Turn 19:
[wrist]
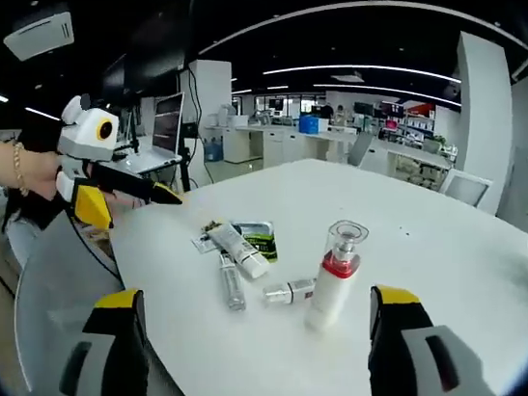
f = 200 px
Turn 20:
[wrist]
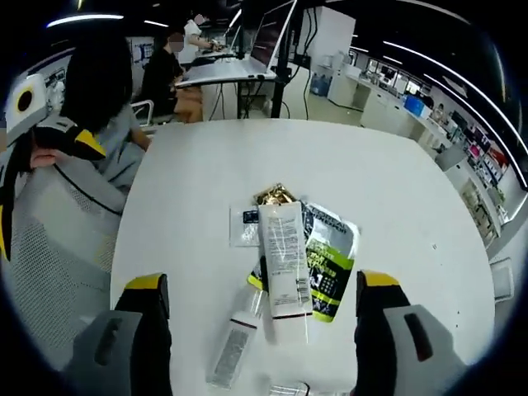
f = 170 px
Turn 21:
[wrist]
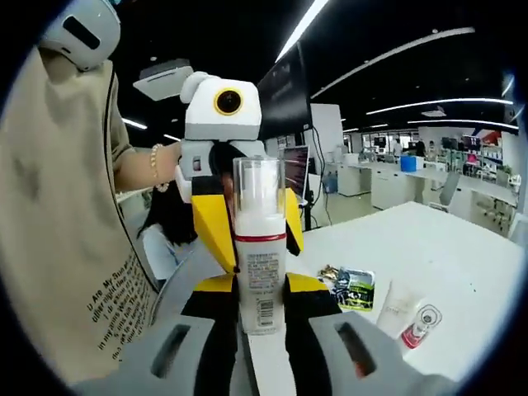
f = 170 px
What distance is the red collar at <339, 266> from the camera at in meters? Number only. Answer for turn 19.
0.197
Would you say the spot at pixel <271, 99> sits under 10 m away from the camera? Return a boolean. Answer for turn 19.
true
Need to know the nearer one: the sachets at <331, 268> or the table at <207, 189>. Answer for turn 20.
sachets
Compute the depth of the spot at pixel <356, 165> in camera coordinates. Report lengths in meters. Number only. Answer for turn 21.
3.124
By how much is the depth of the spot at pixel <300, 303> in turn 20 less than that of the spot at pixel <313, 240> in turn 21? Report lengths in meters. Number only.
0.520
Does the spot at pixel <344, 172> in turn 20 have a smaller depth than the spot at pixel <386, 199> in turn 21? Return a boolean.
true
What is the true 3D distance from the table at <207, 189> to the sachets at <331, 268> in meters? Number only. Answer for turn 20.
0.221
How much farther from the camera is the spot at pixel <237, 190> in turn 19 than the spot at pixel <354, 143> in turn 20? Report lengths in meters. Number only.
0.314
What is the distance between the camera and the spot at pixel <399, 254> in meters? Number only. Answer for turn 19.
0.385
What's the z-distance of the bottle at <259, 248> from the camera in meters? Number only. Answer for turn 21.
0.084
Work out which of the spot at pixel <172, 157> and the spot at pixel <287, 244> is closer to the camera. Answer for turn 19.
spot at pixel <287, 244>
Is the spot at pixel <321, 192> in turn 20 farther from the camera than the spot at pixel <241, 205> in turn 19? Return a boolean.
false
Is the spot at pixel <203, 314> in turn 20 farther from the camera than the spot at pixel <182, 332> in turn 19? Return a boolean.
false
